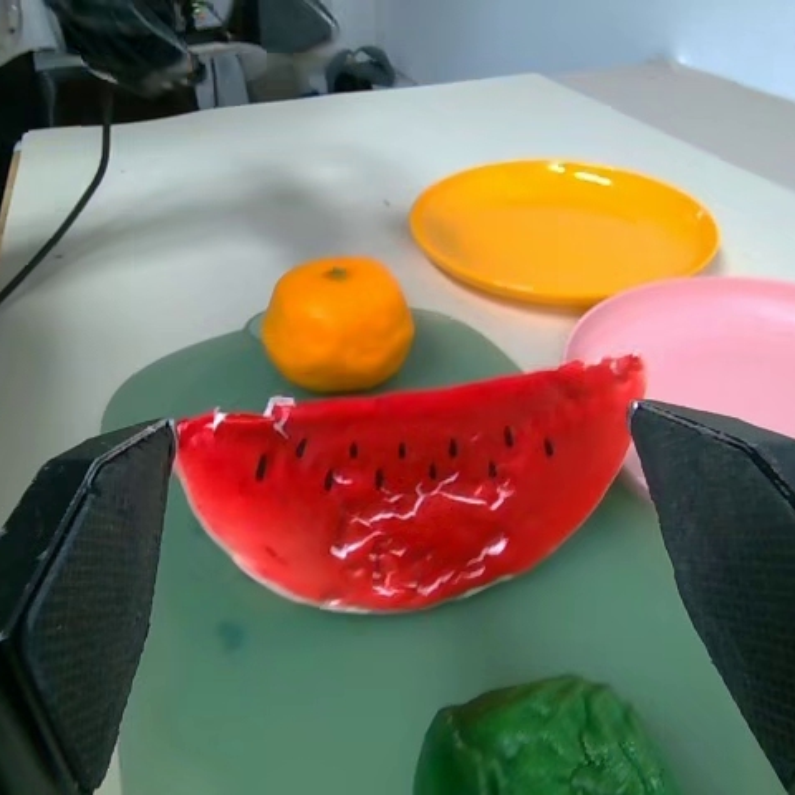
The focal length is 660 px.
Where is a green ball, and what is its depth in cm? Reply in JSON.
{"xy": [547, 742], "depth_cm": 15.1}
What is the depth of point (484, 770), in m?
0.147
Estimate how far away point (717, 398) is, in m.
0.310
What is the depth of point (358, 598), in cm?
21.6
